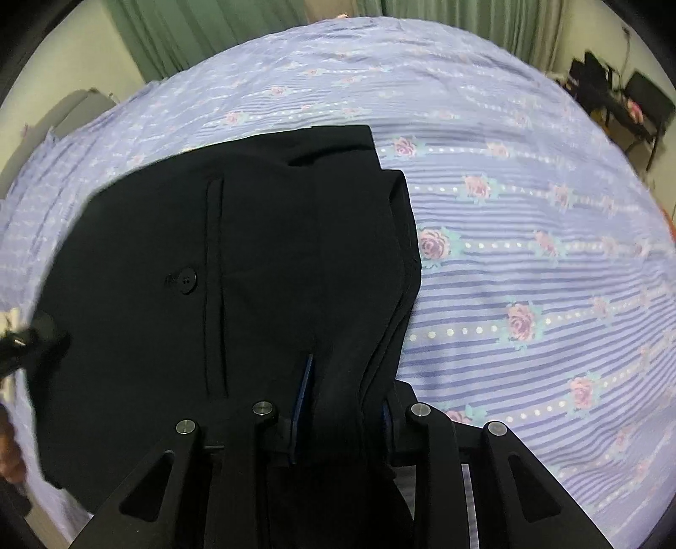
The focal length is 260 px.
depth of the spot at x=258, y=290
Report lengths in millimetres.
132 mm or so.

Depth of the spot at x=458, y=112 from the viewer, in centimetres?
Looks like 19.7 cm.

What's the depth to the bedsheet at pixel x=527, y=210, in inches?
Looks like 5.8 in.

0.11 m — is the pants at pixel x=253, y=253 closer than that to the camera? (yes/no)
no

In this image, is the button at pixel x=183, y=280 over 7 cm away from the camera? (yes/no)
yes

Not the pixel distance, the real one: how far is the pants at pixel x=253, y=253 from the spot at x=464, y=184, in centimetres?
Roughly 14.8 cm.

